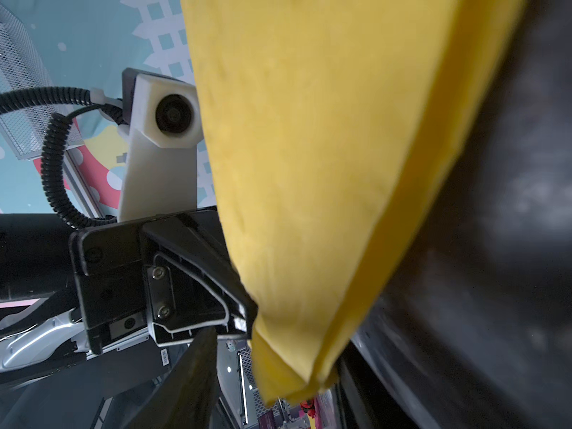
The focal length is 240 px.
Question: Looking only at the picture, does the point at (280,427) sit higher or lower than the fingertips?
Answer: lower

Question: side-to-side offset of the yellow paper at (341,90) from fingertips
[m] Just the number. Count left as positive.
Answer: -0.012

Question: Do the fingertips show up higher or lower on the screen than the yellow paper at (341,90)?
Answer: lower

